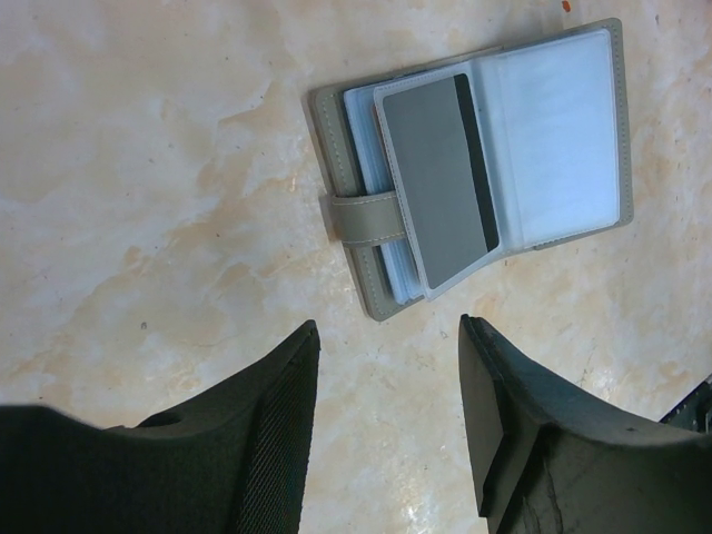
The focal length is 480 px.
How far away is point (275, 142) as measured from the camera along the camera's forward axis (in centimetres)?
19.1

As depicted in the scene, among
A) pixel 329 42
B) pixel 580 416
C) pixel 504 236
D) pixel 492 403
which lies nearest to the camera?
pixel 580 416

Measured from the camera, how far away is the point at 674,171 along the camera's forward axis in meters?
0.323

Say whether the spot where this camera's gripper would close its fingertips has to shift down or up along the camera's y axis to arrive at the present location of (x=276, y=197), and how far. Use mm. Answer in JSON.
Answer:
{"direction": "up", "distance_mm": 47}

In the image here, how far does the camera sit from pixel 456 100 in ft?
0.694

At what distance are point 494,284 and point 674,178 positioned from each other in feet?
0.594

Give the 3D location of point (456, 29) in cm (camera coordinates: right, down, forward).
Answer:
(4.7, -11.1, 22.0)

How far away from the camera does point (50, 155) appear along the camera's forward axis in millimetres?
159

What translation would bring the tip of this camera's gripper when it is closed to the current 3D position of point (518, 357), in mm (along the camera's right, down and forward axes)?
(27, 3, -35)

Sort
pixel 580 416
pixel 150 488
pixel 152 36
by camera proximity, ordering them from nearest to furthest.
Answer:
pixel 150 488, pixel 580 416, pixel 152 36

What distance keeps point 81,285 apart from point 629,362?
345 millimetres

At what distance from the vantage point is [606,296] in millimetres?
311

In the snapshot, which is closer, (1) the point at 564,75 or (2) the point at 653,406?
(1) the point at 564,75

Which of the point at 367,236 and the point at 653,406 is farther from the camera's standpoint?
the point at 653,406

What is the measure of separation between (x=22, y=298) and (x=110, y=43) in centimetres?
8.7

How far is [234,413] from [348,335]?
14.4 cm

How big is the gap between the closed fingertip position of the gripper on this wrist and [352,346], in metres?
0.079

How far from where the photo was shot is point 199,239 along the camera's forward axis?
0.606 ft

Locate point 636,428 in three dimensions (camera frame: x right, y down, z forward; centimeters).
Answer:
(4.5, 2.6, 7.2)

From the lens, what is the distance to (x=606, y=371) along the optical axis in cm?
32.6

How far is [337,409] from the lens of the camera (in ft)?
0.745

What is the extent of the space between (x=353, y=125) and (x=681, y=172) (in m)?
0.273

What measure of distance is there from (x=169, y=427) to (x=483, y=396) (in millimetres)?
72

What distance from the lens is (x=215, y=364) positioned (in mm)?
196

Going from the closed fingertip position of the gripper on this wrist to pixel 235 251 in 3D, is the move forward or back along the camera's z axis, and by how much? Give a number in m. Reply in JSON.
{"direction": "forward", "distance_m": 0.043}

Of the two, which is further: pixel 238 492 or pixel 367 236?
pixel 367 236

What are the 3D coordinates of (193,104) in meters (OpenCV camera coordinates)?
(-0.057, -0.058, 0.175)
